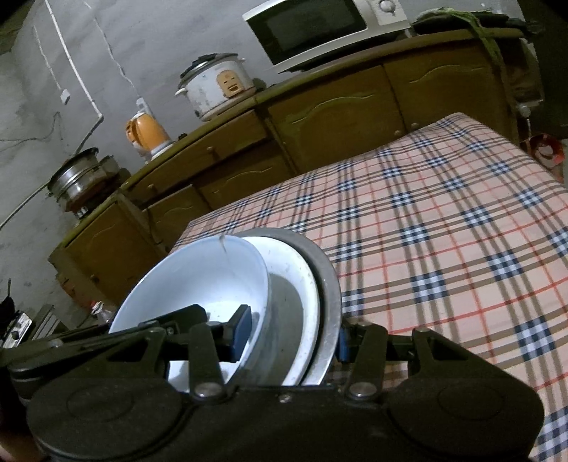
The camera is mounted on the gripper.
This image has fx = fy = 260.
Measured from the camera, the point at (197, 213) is 41 inches away.
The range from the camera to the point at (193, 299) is 7 inches.
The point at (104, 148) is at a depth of 58 inches.
